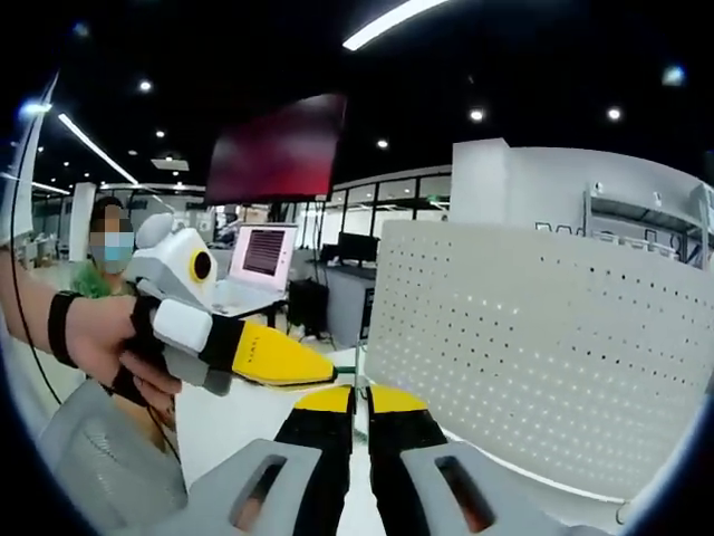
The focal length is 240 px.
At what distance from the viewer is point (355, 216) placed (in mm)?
5079

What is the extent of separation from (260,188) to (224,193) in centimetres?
19.2

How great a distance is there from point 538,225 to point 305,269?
291.2cm

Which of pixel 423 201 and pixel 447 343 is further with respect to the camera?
pixel 423 201

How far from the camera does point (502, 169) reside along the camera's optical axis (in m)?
2.090

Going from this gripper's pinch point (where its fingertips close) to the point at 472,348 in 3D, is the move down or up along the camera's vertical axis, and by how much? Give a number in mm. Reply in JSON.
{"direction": "down", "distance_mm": 58}

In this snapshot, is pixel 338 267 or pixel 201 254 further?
pixel 338 267

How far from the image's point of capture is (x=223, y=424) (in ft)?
0.953

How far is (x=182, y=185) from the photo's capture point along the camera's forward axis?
4601mm

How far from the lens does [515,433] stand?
244 mm

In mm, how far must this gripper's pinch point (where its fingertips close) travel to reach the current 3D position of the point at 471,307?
258

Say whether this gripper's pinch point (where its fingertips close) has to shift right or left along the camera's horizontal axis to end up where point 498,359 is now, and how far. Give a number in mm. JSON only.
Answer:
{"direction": "right", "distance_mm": 191}

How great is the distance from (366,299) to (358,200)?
3307 mm

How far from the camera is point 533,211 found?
80.15 inches

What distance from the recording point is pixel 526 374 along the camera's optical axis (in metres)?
0.252

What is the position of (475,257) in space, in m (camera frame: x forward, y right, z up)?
(0.327, 0.174, 0.029)

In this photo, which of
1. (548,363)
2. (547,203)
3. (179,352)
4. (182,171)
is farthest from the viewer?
(182,171)

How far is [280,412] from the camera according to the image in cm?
36.5

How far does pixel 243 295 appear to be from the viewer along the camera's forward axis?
0.703 meters

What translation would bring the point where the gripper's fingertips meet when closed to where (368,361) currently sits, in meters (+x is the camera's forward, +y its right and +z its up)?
(0.391, 0.007, -0.140)

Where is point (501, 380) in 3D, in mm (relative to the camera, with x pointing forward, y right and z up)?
(281, 210, -155)

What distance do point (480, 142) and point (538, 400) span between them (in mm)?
2966

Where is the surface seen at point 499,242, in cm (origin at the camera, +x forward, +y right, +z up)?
(29.6, 20.0, 4.8)

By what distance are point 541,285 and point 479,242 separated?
0.116 metres

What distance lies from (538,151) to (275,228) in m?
2.922

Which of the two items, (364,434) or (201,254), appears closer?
(201,254)

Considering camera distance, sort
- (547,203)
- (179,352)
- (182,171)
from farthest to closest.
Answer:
(182,171) → (547,203) → (179,352)
